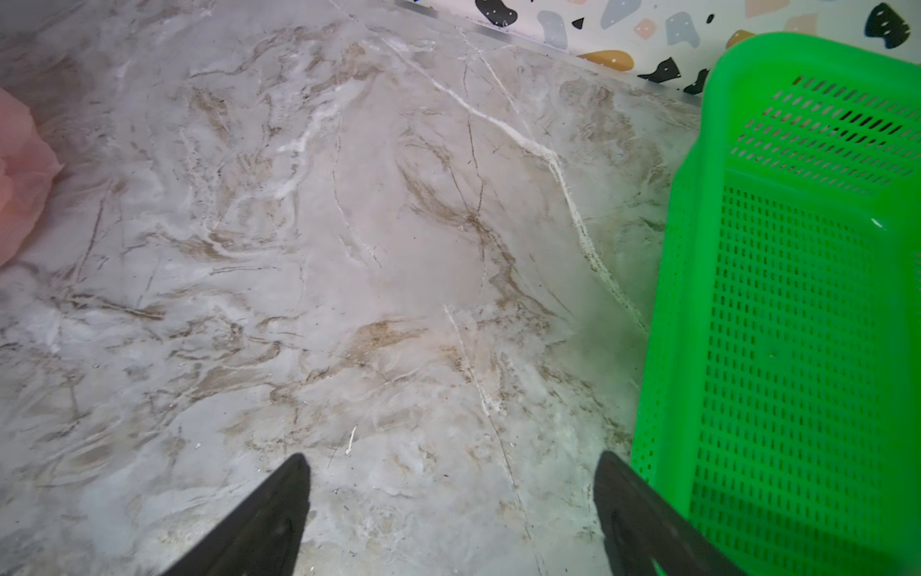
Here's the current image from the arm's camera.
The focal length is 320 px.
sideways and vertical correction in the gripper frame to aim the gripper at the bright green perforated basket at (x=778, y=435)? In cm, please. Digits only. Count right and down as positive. (24.5, 11.5)
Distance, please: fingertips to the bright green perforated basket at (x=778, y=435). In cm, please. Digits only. 29.2
